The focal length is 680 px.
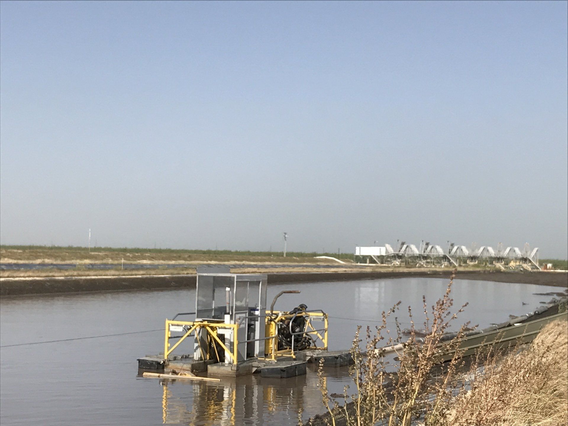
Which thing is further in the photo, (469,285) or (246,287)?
(469,285)

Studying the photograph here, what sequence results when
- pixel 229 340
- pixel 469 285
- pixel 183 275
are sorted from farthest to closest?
pixel 469 285 → pixel 183 275 → pixel 229 340

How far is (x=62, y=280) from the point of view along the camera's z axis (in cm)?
4038

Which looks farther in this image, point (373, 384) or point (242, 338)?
point (242, 338)

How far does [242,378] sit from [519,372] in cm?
669

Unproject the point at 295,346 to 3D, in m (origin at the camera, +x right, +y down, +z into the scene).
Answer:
(0.29, 3.27, 16.72)

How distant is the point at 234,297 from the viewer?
14805 millimetres

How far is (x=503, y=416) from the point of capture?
6934 mm

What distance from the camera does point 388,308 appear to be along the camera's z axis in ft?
108

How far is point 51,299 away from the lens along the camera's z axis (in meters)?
33.2

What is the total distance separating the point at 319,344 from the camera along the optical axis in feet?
65.7

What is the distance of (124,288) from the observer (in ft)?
137

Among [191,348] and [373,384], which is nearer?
[373,384]

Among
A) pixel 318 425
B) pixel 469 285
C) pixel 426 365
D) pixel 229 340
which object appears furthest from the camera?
pixel 469 285

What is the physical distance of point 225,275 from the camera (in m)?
15.2

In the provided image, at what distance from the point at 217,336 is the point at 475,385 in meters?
8.51

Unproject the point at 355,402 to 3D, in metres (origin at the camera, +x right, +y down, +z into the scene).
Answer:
(0.66, 1.75, 6.30)

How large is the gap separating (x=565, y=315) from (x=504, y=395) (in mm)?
17079

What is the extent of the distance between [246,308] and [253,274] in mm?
763

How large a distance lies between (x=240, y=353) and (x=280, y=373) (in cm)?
115

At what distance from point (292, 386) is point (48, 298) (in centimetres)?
2361

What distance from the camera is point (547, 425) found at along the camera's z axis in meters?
7.96

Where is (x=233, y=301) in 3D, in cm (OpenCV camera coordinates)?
(-110, 193, 1493)
